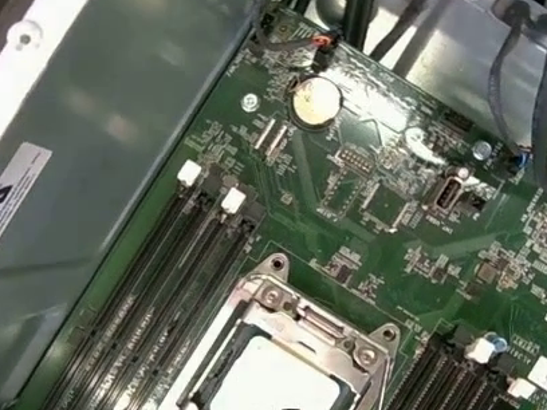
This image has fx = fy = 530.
The cpu cover at (x=310, y=318) appears at a camera distance of 22cm.
Along the camera's viewing axis, the chip at (x=270, y=389) is 21cm out.
The distance between the lens and the surface at (x=89, y=81) is 12cm.
The camera is separated from the surface at (x=63, y=15) by 8cm.
The estimated depth of the surface at (x=237, y=260) from the camera is 22cm.
